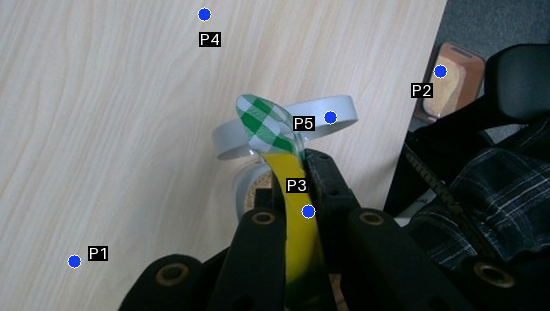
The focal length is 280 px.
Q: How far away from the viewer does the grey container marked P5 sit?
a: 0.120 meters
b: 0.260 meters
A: a
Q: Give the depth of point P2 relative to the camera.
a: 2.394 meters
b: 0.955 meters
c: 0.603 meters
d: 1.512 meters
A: b
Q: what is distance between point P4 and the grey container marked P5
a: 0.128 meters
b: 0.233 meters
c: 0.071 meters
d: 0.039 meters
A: b
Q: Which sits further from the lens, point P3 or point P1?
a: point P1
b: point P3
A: a
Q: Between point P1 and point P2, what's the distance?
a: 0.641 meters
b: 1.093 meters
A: b
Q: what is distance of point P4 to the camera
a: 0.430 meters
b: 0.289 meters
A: b
